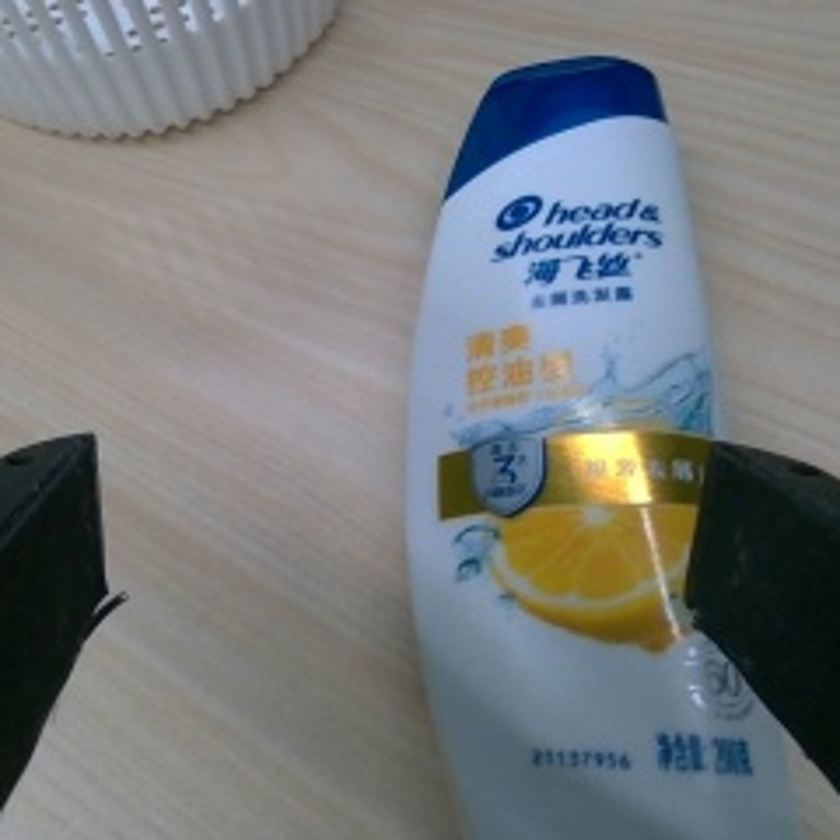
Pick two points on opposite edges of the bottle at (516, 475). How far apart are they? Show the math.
Actual size ≈ 5.3 cm
Edge pixels: (407, 495), (703, 443)
Apparent size = √((703 - 407)² + (495 - 443)²) = 301 px
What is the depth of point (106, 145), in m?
0.232
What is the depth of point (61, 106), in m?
0.217
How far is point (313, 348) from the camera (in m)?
0.189
